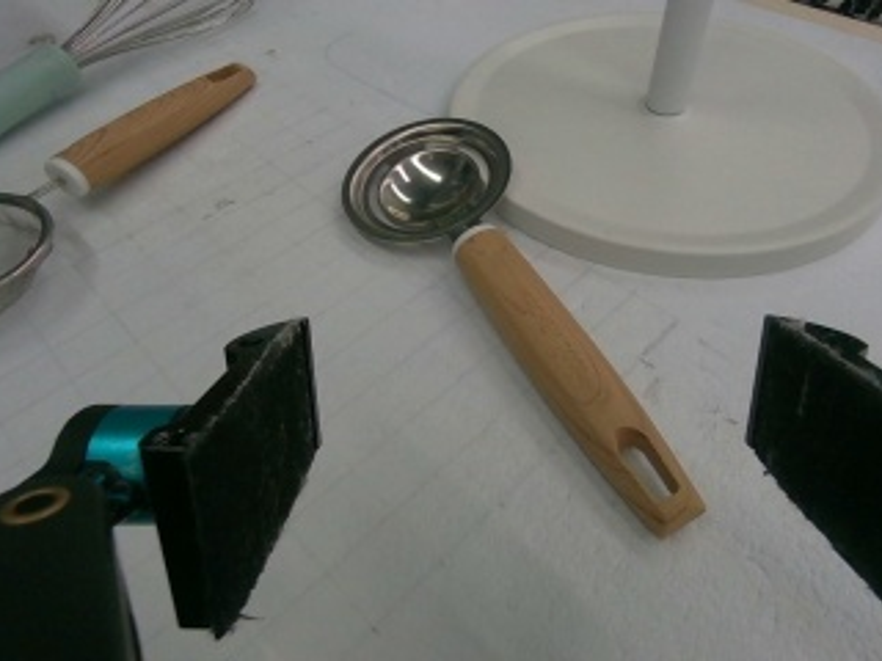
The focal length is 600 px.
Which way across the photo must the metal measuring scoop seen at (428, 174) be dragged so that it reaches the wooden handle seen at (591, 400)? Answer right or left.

Right.

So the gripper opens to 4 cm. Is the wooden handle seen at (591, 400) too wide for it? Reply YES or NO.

NO.

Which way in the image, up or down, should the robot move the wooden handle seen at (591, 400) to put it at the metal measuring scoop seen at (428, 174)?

Up.

